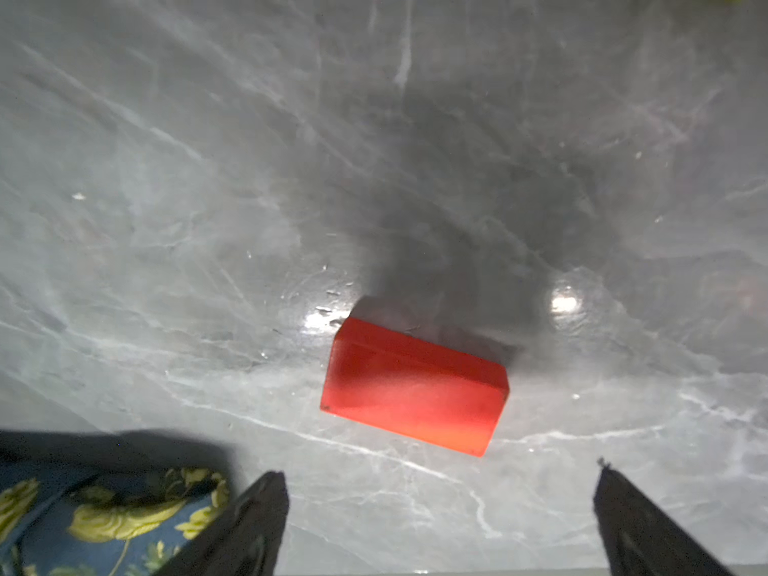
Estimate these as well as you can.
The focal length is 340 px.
Q1. For the orange-red block, give the up-or-down offset from the gripper's boresight in the wrist image. Give it in millimetres. No need to be exact. Leave out the unit. Positive means down.
A1. -14

Q2. What side-to-side motion aligns the claw with the orange-red block, in millimetres? No need to be exact. Leave out the unit. Count left as positive.
A2. +7

Q3. How far ahead of the fingertips is the orange-red block, measured along the gripper's pointing direction, in millimetres? No need to be exact. Leave out the unit.
A3. 25

